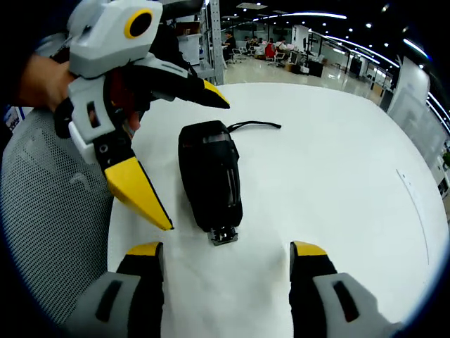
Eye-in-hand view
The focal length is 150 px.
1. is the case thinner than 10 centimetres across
yes
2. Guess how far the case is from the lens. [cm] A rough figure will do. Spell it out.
eleven centimetres
